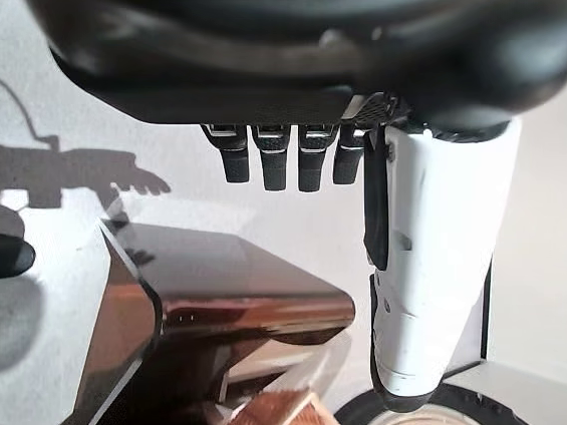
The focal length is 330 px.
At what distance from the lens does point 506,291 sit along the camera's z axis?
1316 mm

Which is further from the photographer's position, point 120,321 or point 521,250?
point 521,250

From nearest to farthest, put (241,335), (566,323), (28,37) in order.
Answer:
(241,335), (28,37), (566,323)

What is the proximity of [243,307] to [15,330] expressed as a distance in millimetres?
421

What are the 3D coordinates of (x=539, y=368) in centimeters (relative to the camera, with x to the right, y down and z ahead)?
(97.4, 59.4, 118.9)

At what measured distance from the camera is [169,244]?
1.586 feet

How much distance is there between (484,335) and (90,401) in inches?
58.27

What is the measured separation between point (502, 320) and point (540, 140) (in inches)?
29.47

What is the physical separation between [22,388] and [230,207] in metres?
0.444

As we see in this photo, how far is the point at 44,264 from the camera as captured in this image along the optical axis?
522 mm

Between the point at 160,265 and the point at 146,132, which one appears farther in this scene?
the point at 146,132

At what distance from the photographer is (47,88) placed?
51.4cm

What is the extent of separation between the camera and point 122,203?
583 millimetres

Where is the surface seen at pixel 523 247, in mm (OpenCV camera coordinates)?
(972, 140, 1269)

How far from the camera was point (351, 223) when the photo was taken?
93.7 cm

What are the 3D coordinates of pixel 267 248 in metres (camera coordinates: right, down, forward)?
(-0.036, 0.084, 0.766)

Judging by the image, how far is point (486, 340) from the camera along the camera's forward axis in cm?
137.9

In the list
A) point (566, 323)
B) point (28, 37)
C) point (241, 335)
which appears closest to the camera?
point (241, 335)

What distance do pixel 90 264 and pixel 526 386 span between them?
1435 millimetres

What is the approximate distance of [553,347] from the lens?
1.151 metres

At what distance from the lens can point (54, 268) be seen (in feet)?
1.736

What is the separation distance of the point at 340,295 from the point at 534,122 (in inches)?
52.78

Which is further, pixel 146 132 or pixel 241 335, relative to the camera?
pixel 146 132
